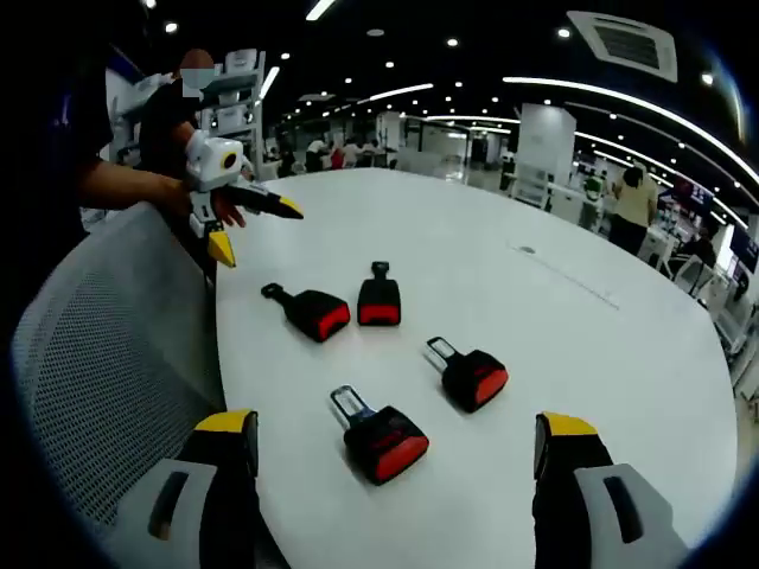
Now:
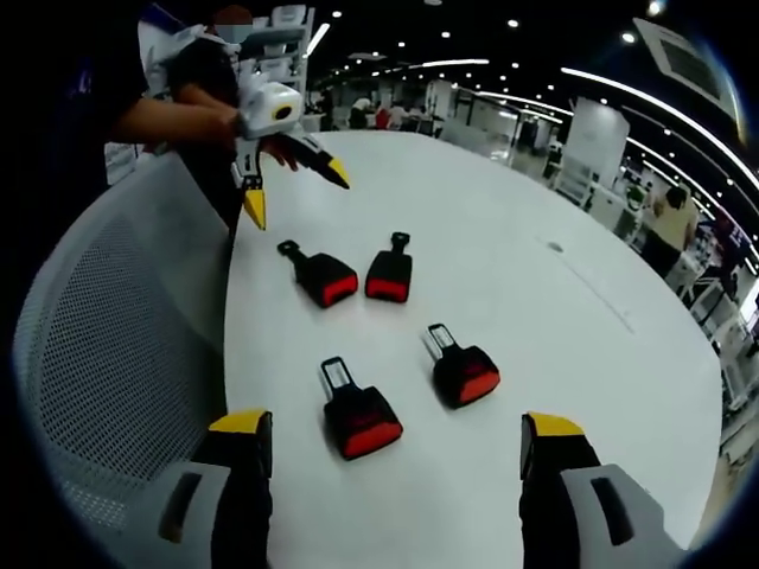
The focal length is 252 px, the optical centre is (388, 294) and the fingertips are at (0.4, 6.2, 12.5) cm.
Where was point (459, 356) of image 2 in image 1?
[464, 362]
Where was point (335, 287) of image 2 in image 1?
[327, 320]
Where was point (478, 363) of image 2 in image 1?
[484, 365]
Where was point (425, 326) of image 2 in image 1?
[423, 342]
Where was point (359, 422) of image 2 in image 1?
[382, 443]
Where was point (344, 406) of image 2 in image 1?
[363, 431]
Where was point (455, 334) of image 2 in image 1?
[454, 344]
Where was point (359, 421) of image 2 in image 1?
[382, 442]
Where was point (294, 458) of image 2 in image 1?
[323, 493]
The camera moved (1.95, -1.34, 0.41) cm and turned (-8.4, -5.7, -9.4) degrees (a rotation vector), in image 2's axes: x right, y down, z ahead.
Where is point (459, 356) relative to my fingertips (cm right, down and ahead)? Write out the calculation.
Match in image 1: (464, 362)
Lens distortion: small
Without the rotation = (464, 362) rotated by (8.4, 5.7, 9.4) degrees = (480, 339)
Shift in x = 480 - 459 = 21 px
Pixels from centre = 480 - 388 = 92 px
Depth = (focal length · move right - pixels from centre · move ahead) / shift = (252 · 1.95 - 92 · 0.41) / 21 = (491.4 - 37.72) / 21 = 453.68 / 21 = 21.6 cm
Right of the camera ≈ 6.4 cm
Down from the camera ≈ 5.6 cm
Offset = (right, down, depth) - fingertips = (6.4, 5.6, 21.6) - (0.4, 6.2, 12.5) = (6.0, -0.6, 9.1) cm
Would closing now pinch that exact spot? no
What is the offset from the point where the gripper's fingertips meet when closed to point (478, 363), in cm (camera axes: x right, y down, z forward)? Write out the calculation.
Match in image 1: (484, 365)
Lens distortion: small
Without the rotation = (484, 365) rotated by (8.4, 5.7, 9.4) degrees = (500, 345)
Shift in x = 500 - 478 = 22 px
Pixels from centre = 500 - 388 = 112 px
Depth = (focal length · move right - pixels from centre · move ahead) / shift = (252 · 1.95 - 112 · 0.41) / 22 = (491.4 - 45.92) / 22 = 445.48 / 22 = 20.2 cm
Right of the camera ≈ 7.8 cm
Down from the camera ≈ 5.9 cm
Offset = (right, down, depth) - fingertips = (7.8, 5.9, 20.2) - (0.4, 6.2, 12.5) = (7.4, -0.3, 7.7) cm
Would closing now pinch that exact spot? no
